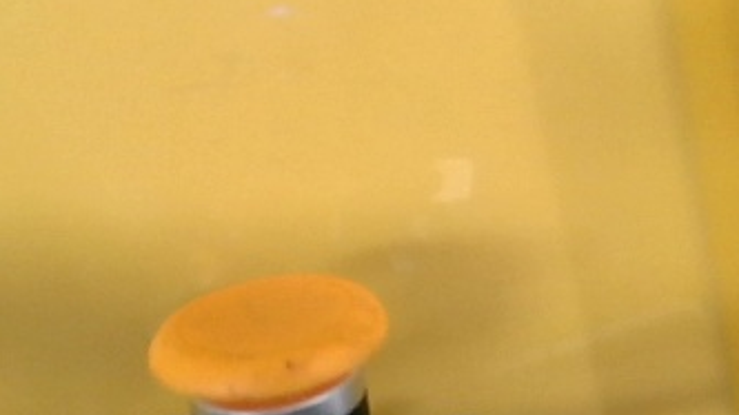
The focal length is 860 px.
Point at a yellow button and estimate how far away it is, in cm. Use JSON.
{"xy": [274, 373], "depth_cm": 12.5}
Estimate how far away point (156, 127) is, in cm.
17.7
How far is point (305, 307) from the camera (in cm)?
14.9
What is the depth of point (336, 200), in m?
0.18
